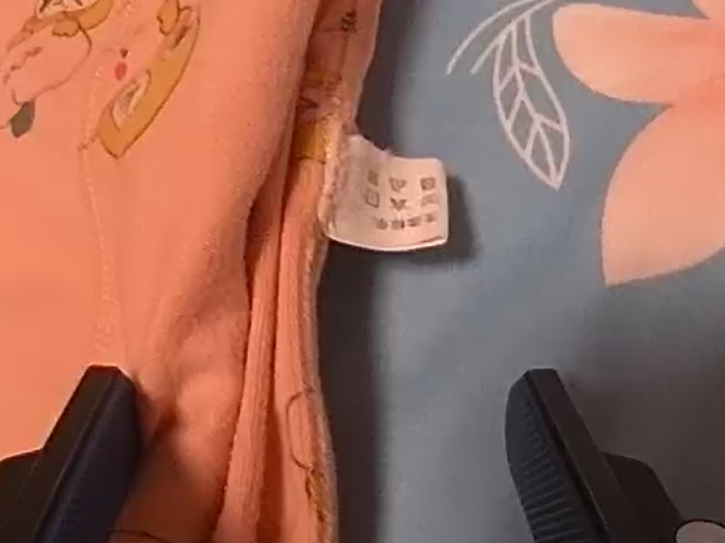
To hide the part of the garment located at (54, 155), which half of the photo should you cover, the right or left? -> left
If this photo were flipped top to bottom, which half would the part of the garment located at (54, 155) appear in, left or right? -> left
